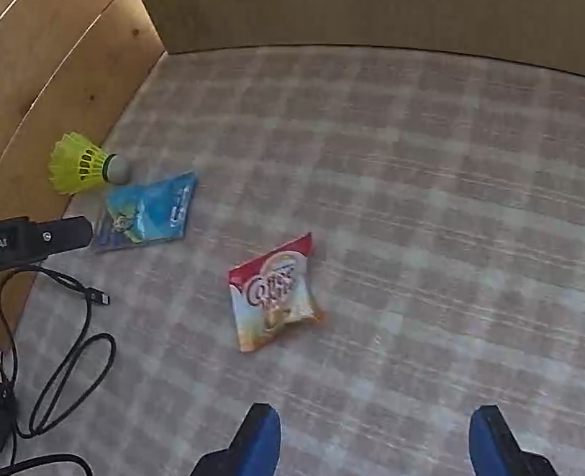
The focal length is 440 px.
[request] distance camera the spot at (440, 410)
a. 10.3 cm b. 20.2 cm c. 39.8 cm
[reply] b. 20.2 cm
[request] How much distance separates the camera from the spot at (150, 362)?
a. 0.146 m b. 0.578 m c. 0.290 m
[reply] c. 0.290 m
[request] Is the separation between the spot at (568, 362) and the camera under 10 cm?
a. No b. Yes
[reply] a. No
